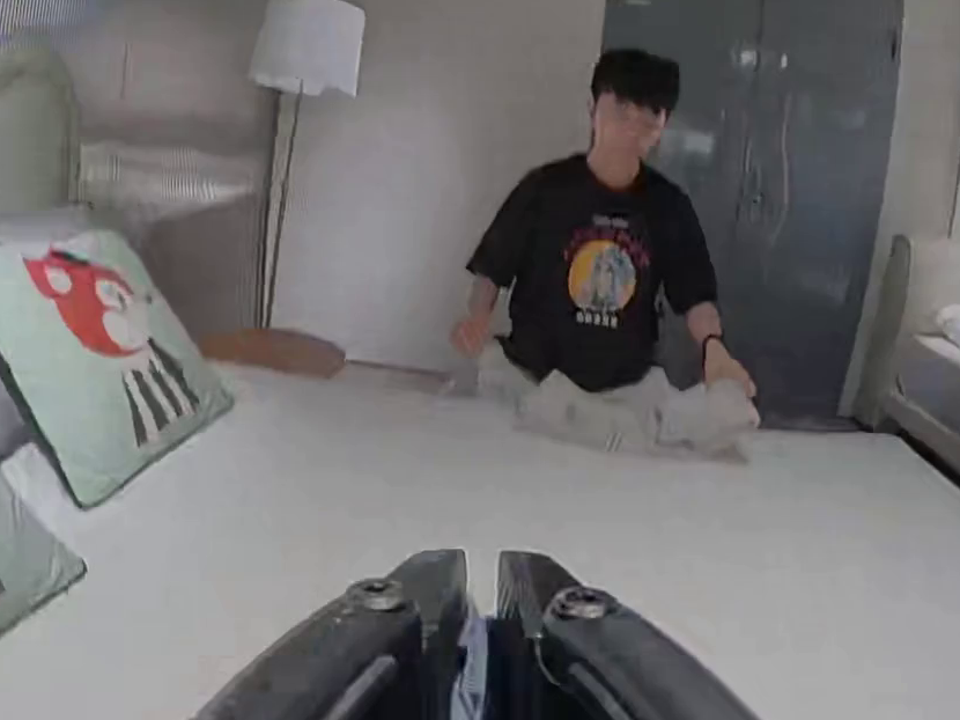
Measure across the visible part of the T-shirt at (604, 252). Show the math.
Actual span ≈ 56.7 cm
Edges: (509, 355), (671, 182)
Apparent span = √((671 - 509)² + (355 - 182)²) = 237 px
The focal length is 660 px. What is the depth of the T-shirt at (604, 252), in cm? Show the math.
Distance = focal length × actual span / apparent span = 660 × 56.7 / 237 = 157.9 cm
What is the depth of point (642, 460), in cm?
113.5
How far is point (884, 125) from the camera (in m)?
2.70
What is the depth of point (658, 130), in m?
1.42
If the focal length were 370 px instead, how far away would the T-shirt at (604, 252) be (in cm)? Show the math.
Distance = focal length × actual span / apparent span = 370 × 56.7 / 237 = 88.5 cm
